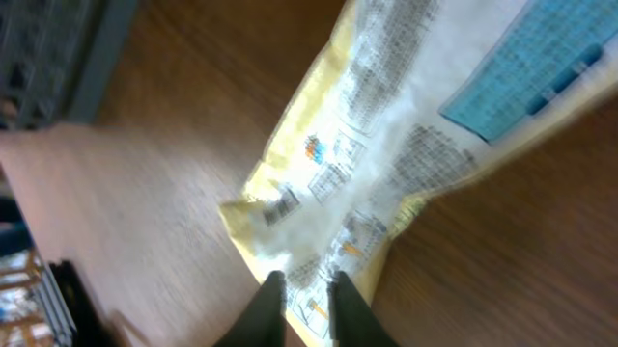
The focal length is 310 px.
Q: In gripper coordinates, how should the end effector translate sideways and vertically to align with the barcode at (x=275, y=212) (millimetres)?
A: left: 20 millimetres, down: 35 millimetres
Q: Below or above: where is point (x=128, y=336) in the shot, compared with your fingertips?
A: below
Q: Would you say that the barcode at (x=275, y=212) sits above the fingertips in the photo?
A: yes
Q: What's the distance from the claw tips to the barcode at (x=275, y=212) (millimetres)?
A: 107 millimetres
